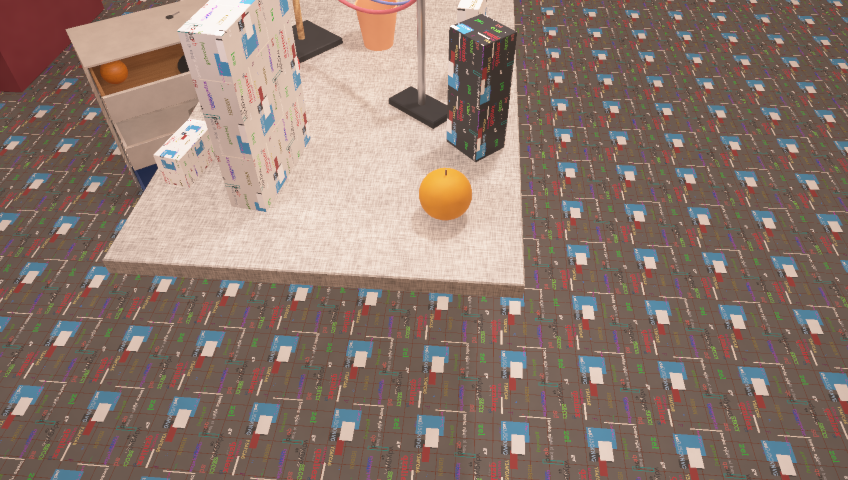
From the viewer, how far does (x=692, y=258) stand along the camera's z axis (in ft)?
6.263

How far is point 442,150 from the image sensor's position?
103.4 cm

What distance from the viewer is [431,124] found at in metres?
1.071

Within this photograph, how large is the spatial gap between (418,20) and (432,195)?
31.4cm

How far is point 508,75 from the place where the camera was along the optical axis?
93.5 cm

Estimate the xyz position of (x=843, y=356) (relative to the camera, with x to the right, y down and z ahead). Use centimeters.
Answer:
(112.9, 31.4, 165.7)

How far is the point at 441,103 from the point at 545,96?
1.555 meters

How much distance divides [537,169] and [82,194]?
5.236 feet

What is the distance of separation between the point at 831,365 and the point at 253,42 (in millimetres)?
1659

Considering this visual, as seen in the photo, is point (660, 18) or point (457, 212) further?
point (660, 18)

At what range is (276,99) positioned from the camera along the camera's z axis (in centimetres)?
90.1

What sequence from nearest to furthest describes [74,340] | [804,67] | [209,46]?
[209,46], [74,340], [804,67]

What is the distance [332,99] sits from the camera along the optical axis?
114.4cm

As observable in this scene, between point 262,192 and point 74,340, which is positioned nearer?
point 262,192

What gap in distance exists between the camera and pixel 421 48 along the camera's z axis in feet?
3.355

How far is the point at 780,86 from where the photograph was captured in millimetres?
2591

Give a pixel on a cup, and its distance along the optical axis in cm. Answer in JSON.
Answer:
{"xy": [377, 25], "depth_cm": 121.9}

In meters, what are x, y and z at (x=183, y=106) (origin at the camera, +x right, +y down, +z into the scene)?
(-0.844, -0.469, 2.162)
